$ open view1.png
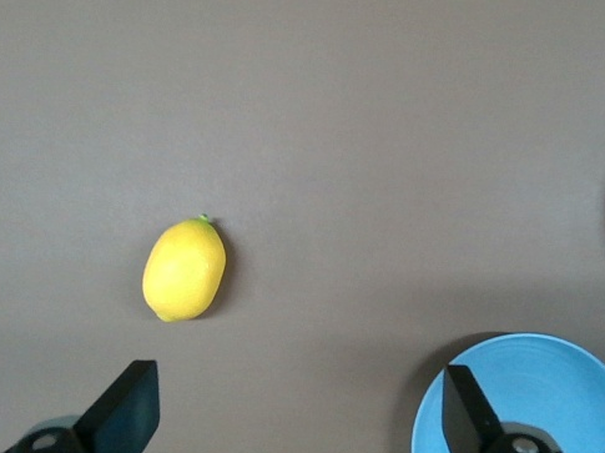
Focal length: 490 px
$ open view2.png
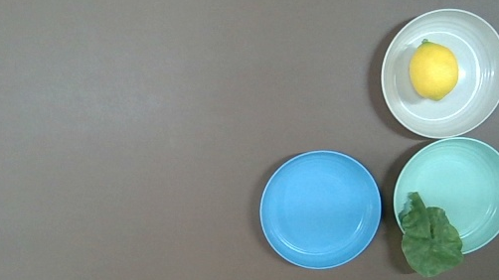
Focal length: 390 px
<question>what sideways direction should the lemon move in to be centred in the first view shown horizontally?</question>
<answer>Right</answer>
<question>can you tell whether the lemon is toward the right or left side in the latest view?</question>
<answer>Right</answer>
